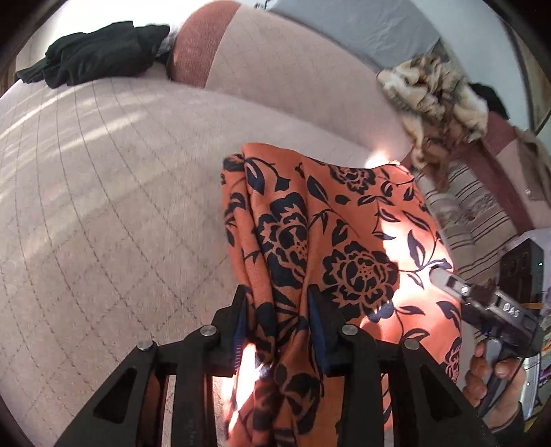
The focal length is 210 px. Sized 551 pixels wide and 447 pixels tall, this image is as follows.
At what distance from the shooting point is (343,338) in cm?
7.2

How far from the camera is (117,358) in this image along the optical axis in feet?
0.338

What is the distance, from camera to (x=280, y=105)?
41.9 centimetres

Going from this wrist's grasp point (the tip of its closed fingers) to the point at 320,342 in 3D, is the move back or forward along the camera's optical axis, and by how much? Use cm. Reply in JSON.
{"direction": "back", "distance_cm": 5.3}

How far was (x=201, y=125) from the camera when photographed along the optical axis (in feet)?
0.896

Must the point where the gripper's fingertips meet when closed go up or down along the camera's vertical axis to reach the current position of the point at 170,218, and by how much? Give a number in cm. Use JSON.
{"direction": "up", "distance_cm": 5.1}

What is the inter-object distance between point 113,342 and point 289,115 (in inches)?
20.21

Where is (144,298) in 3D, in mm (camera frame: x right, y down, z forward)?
(-100, 48, 138)

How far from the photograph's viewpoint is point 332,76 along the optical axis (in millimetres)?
382

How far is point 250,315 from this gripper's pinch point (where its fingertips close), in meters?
0.027

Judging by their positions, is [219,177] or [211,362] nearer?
[211,362]

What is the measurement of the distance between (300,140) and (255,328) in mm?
365

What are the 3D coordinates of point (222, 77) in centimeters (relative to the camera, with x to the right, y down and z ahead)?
(-10.8, -33.0, 34.3)

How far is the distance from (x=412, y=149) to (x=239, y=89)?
0.567 metres

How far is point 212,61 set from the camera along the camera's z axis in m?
0.310

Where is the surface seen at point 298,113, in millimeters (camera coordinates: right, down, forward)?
(56, -288, 441)

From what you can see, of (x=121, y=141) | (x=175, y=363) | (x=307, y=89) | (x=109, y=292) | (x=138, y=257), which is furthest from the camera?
(x=307, y=89)

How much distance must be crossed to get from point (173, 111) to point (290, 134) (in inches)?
8.61

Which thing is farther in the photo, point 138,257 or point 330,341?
point 138,257

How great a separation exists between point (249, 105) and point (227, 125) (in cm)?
13.2

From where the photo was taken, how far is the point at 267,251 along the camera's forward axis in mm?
127

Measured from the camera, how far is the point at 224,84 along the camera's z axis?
0.355 meters

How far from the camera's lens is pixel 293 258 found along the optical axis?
5.05 inches

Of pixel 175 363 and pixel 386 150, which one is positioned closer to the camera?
pixel 175 363

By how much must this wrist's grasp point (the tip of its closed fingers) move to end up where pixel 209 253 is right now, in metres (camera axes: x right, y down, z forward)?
(-0.058, -0.019, 0.052)

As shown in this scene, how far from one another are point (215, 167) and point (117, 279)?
0.545 feet

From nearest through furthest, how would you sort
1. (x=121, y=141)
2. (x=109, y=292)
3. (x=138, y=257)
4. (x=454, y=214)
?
(x=109, y=292)
(x=138, y=257)
(x=121, y=141)
(x=454, y=214)
